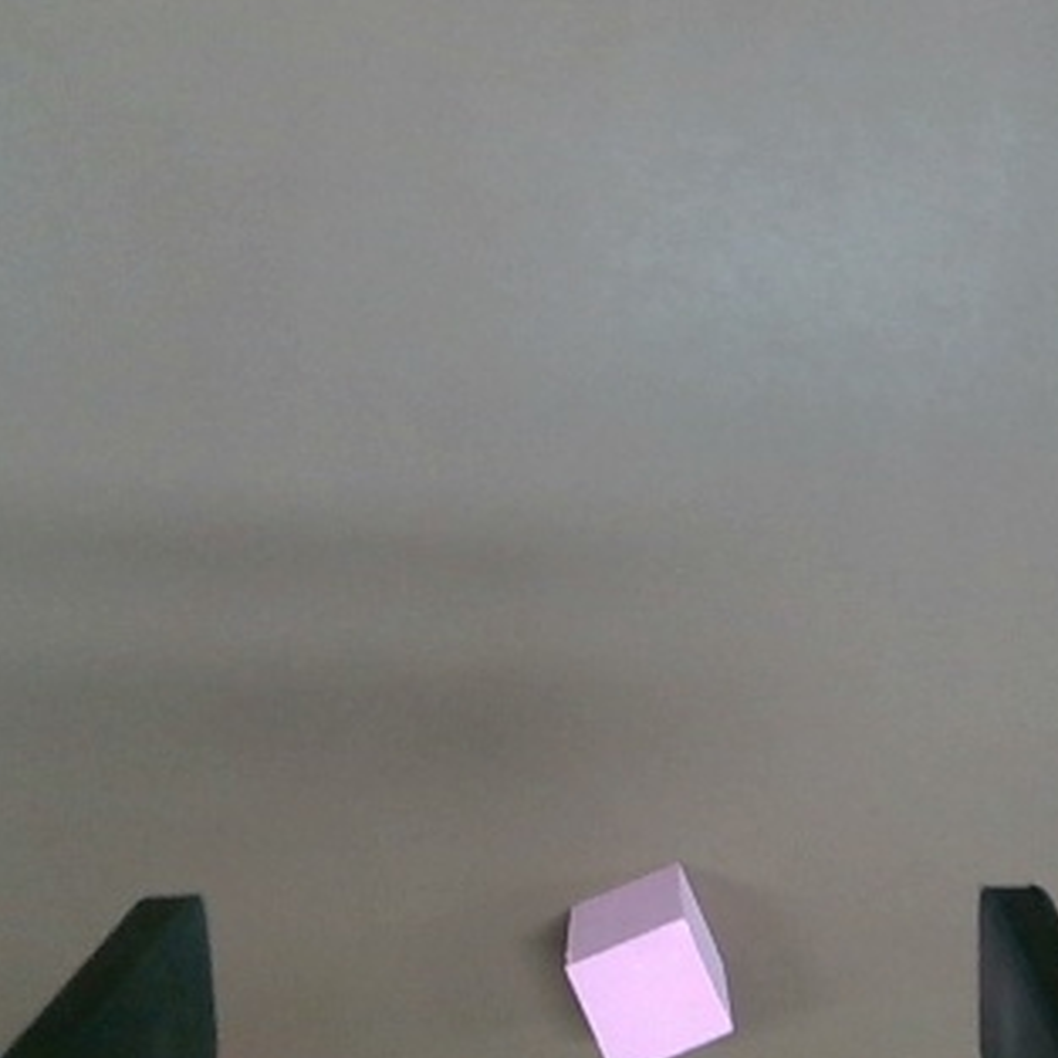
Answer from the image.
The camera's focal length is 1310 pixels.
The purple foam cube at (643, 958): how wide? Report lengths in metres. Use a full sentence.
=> The real width of the purple foam cube at (643, 958) is roughly 0.066 meters.
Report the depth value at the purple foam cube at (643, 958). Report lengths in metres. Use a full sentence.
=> Relative to the camera, the purple foam cube at (643, 958) sits at a depth of 0.592 meters.
